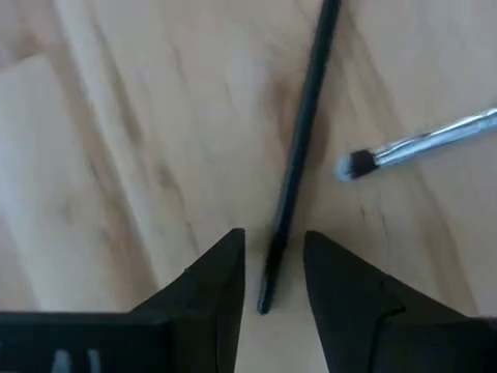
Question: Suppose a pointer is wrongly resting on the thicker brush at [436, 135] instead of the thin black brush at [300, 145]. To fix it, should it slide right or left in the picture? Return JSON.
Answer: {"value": "left"}

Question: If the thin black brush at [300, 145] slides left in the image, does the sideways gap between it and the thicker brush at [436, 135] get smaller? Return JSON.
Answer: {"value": "no"}

